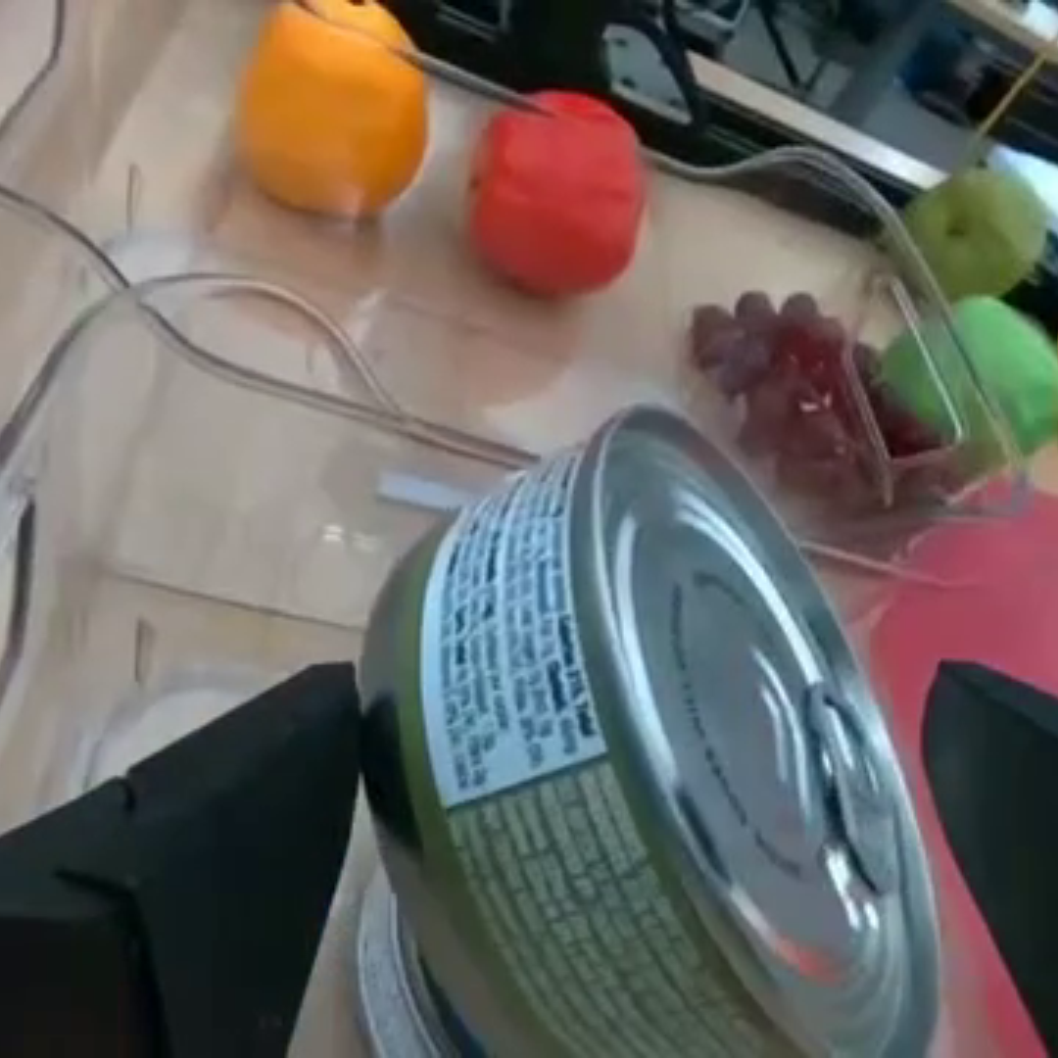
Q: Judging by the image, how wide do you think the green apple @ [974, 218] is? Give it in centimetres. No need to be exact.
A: 7 centimetres
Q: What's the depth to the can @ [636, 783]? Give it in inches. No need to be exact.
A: 3 inches
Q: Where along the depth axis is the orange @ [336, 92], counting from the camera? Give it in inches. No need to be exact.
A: 13 inches
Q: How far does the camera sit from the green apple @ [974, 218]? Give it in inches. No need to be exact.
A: 20 inches
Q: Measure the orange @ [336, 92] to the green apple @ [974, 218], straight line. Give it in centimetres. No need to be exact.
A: 35 centimetres
